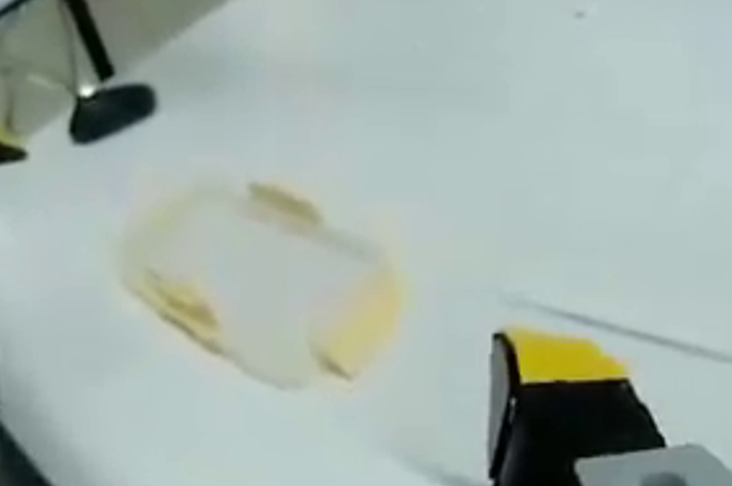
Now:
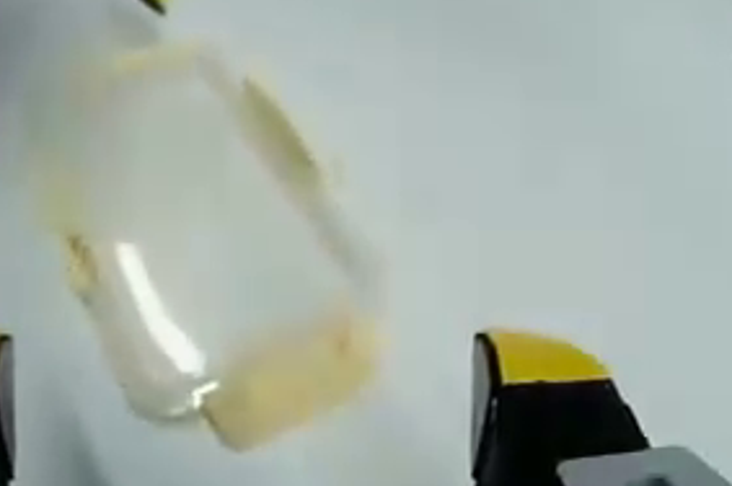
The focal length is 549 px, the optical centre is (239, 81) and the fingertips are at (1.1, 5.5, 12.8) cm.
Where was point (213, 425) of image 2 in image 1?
[334, 370]
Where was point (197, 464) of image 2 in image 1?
[334, 397]
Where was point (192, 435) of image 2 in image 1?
[321, 383]
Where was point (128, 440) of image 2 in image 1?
[285, 407]
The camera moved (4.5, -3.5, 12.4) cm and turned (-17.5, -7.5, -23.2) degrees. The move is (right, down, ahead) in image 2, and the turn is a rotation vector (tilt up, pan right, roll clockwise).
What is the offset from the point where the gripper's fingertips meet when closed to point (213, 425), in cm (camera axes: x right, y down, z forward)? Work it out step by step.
In image 1: (334, 370)
Lens distortion: significant, but it mostly cancels in the depth
Without the rotation = (334, 370) rotated by (17.5, 7.5, 23.2) degrees = (314, 213)
Parallax in y = 213 - 425 = -212 px
Pixels from centre = 213 - 81 = 132 px
Depth = (focal length * move down - pixels from centre * move ahead) / parallax = (549 * (-3.5) - 132 * 12.4) / (-212) = (-1921.5 - 1636.8) / (-212) = -3558.3 / (-212) = 16.8 cm
Right of the camera: about -0.9 cm
Down from the camera: about 12.3 cm
From the fingertips = (right, down, depth) - fingertips = (-0.9, 12.3, 16.8) - (1.1, 5.5, 12.8) = (-2.0, 6.8, 4.0) cm
Between the fingers? no
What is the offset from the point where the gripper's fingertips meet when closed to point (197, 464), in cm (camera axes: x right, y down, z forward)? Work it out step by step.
In image 1: (334, 397)
Lens distortion: significant, but it mostly cancels in the depth
Without the rotation = (334, 397) rotated by (17.5, 7.5, 23.2) degrees = (304, 232)
Parallax in y = 232 - 464 = -232 px
Pixels from centre = 232 - 81 = 151 px
Depth = (focal length * move down - pixels from centre * move ahead) / parallax = (549 * (-3.5) - 151 * 12.4) / (-232) = (-1921.5 - 1872.4) / (-232) = -3793.9 / (-232) = 16.4 cm
Right of the camera: about -1.5 cm
Down from the camera: about 14.0 cm
From the fingertips = (right, down, depth) - fingertips = (-1.5, 14.0, 16.4) - (1.1, 5.5, 12.8) = (-2.6, 8.5, 3.6) cm
Between the fingers? no
